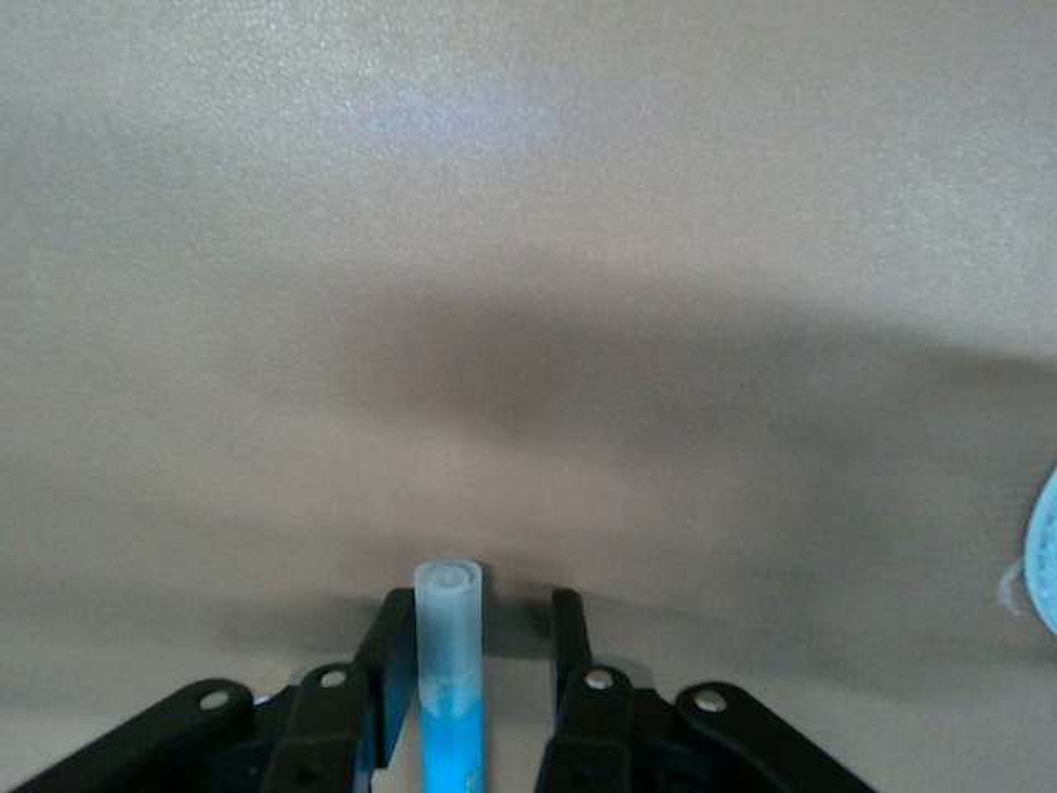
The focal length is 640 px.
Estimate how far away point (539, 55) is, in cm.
12.3
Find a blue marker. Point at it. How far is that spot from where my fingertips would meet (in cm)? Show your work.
Where the fingertips would meet: at (490, 631), depth ≈ 16.4 cm
Blue marker: at (450, 727), depth ≈ 15.2 cm
Forward = object depth − fingertip depth = 15.2 − 16.4 = -1.2 cm
Right of the fingertips ≈ -0.9 cm
Down from the fingertips ≈ 1.9 cm
Distance = √(forward² + right² + down²) = √((-1.2)² + (-0.9)² + 1.9²) = 2.4 cm
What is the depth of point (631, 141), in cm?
12.8
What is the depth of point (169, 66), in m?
0.122
